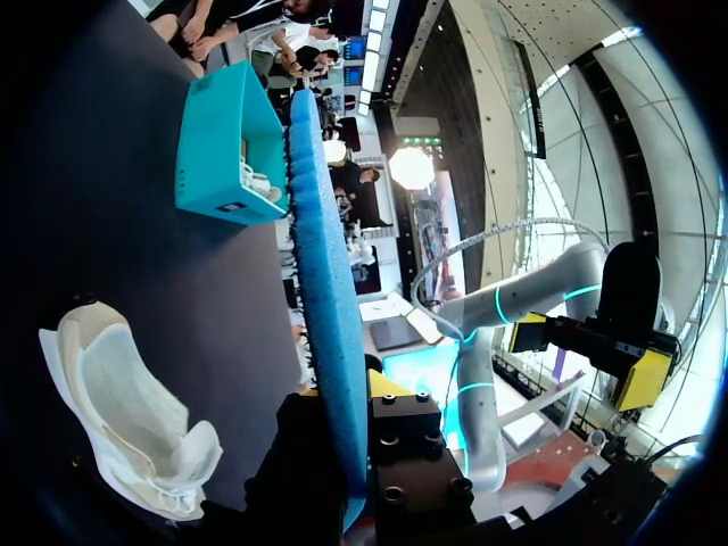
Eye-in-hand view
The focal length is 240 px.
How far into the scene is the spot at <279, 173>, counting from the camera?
0.66 m
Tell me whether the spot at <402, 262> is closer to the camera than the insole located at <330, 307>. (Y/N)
N
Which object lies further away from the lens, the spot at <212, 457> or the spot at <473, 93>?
The spot at <473, 93>
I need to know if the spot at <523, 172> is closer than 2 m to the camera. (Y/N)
N
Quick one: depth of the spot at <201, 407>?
0.30 m
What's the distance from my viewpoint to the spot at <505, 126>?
4.00 m
